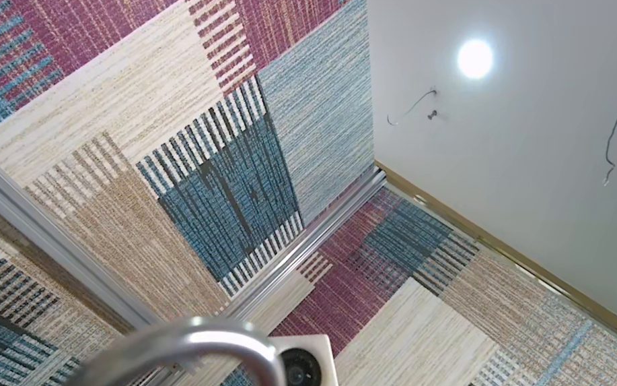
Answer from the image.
Work out how far point (166,166) is from point (392,215). Give it in millimetres. A rough figure will do.
=> 523 mm
Work out how far point (486,322) is from point (131,17). Give it in millimetres. A rough figure will do.
=> 719 mm
Work out how far point (239,292) is from point (307,108). Give it in millimetres. A rough figure will do.
=> 375 mm
